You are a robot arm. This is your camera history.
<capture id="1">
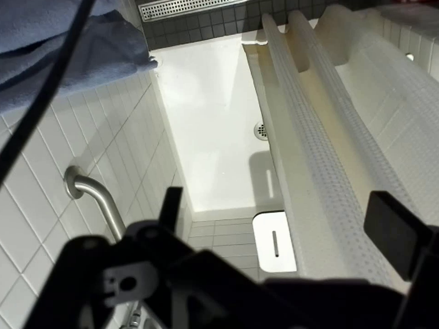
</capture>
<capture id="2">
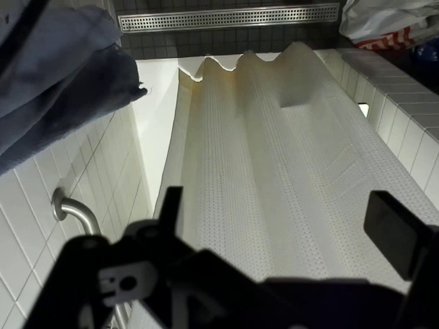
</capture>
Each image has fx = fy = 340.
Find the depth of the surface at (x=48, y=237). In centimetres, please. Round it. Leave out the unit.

77

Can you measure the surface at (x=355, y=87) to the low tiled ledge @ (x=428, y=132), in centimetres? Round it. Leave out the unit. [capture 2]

49

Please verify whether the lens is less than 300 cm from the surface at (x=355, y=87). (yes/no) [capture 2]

yes

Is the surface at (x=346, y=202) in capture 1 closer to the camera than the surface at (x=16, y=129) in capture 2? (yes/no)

yes

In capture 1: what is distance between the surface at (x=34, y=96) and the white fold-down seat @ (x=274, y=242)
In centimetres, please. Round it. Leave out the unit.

108

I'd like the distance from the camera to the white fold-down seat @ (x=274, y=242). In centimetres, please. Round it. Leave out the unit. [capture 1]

137

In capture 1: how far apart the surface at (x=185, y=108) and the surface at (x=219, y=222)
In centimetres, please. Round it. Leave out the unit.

67

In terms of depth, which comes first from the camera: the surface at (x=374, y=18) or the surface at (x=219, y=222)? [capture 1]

surface at (x=374, y=18)

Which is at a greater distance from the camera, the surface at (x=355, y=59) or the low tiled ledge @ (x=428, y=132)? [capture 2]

surface at (x=355, y=59)

